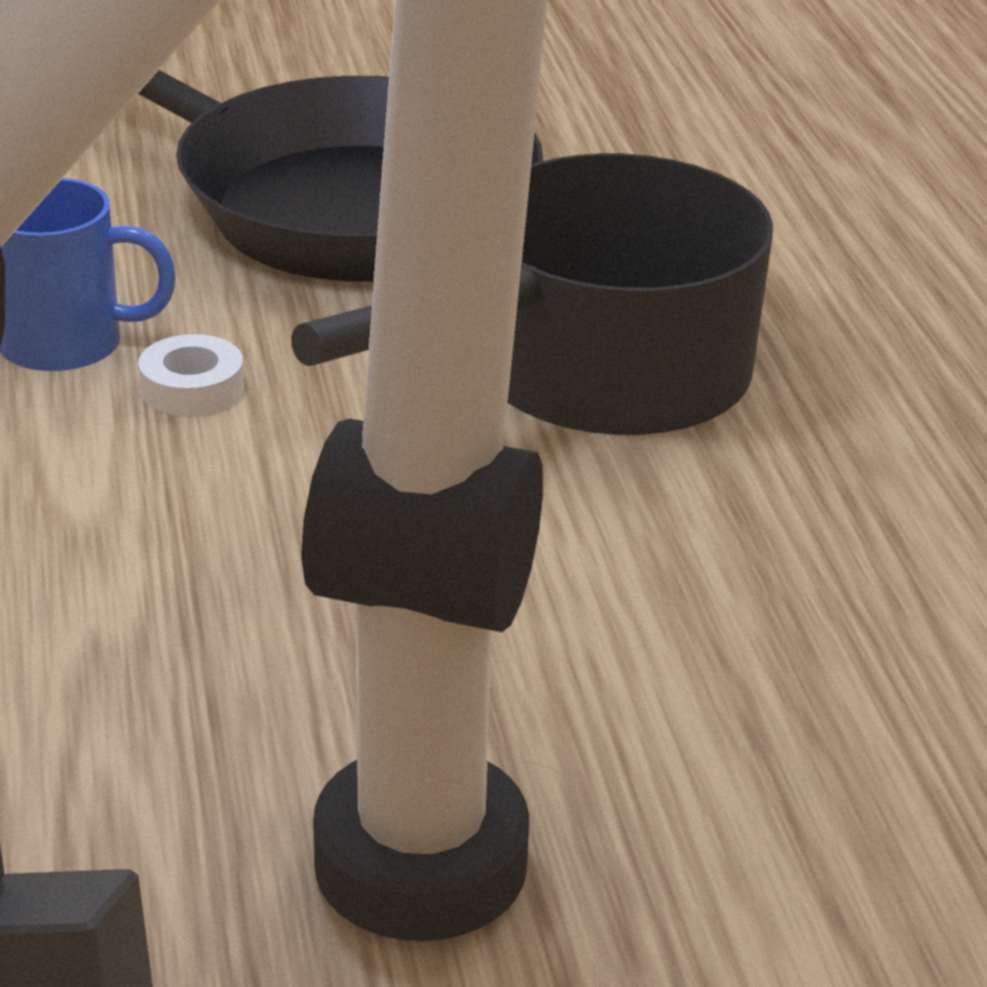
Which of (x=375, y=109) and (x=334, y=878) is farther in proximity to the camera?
(x=375, y=109)

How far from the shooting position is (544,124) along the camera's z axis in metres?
1.56

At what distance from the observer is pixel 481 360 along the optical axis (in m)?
0.79

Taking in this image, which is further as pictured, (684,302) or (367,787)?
(684,302)

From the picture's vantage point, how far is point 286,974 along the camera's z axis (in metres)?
0.89

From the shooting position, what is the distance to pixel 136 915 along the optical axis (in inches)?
21.21

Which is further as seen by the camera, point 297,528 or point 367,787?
point 297,528

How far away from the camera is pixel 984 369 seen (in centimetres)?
129.9

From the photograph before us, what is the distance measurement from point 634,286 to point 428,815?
0.55 meters

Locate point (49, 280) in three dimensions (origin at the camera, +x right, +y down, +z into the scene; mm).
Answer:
(-253, -121, 1234)

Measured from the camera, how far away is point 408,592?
81.2 centimetres

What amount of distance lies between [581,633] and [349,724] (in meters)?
0.13

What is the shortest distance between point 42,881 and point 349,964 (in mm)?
369

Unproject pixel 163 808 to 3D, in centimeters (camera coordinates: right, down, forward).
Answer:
(-14.7, 14.1, 96.6)

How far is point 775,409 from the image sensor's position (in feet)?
4.12

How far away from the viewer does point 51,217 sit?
128.8 cm

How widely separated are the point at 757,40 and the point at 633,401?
589 mm
